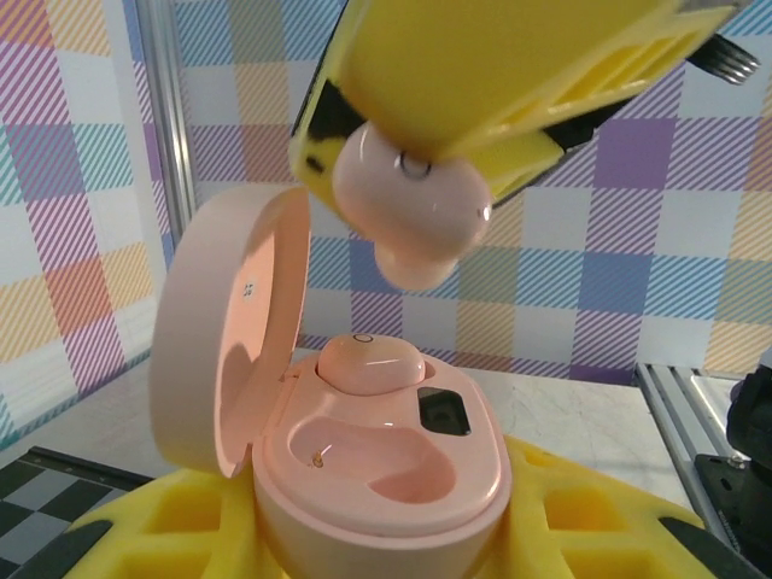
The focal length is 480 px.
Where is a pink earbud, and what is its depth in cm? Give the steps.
Location: (363, 364)
Opposite edges: (317, 364), (425, 364)
Apparent span = 425 − 317 = 108 px
Real span ≈ 2.1 cm
Distance = focal length × real span / apparent span = 480 × 2.1 / 108 = 9.3 cm
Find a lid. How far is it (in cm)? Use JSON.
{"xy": [215, 355], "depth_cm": 5.6}
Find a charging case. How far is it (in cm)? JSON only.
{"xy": [416, 485], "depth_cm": 6.9}
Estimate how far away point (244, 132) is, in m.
0.746
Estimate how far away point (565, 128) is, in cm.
10.2
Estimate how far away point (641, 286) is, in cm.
65.4
